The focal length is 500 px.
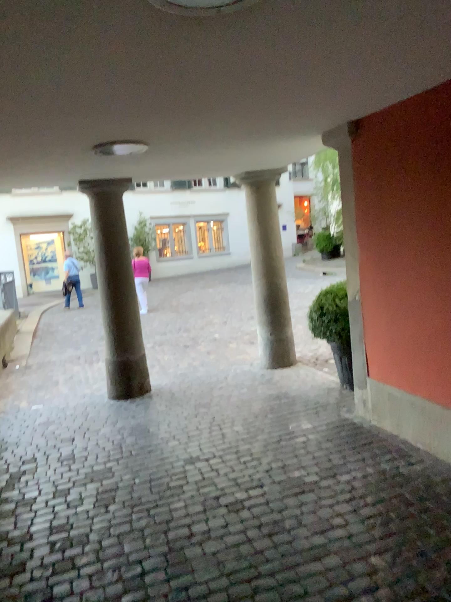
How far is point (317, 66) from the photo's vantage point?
2109 millimetres

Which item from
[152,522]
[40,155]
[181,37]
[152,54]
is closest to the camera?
[181,37]

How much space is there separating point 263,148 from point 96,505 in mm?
2888

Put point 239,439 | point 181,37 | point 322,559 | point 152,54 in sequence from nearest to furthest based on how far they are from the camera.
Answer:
point 181,37, point 152,54, point 322,559, point 239,439

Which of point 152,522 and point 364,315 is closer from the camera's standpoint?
point 152,522

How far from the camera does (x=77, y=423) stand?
14.4 ft

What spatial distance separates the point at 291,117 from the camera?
9.92 feet

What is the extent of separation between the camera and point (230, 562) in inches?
87.7

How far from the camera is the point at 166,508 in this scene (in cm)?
276

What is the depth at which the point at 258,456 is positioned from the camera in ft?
10.9

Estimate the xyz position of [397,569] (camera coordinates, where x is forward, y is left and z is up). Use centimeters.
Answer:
(206, -71, -114)

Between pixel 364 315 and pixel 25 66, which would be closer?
pixel 25 66

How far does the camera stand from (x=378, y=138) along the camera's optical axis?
3168 mm

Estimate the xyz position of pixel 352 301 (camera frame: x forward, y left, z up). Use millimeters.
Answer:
(3812, -979, -51)

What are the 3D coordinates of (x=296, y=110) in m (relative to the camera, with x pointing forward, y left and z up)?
(2.84, -0.41, 1.05)

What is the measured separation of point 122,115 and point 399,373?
2.36 meters

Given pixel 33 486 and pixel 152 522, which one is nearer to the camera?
pixel 152 522

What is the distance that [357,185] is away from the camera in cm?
344

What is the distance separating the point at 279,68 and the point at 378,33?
431mm

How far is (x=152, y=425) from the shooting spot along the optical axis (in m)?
4.17

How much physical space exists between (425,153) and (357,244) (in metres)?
0.89

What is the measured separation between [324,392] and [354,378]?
71 centimetres

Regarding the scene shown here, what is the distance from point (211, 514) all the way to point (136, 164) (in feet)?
9.05
